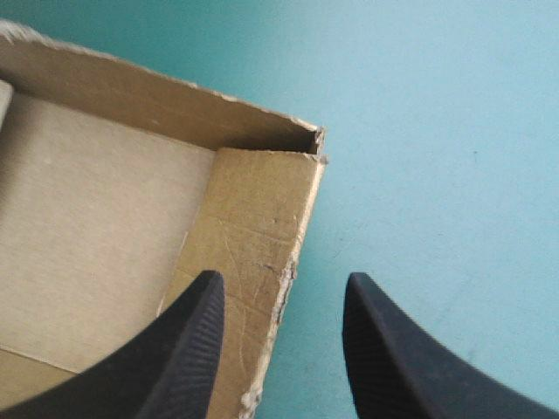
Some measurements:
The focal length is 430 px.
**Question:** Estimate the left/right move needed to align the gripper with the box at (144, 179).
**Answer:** Roughly 0.096 metres left.

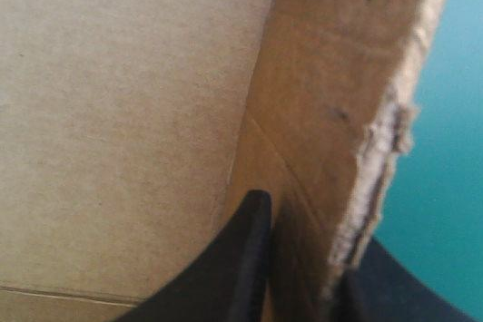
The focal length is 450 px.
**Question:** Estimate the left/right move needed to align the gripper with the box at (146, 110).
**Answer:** Roughly 0.056 metres left.

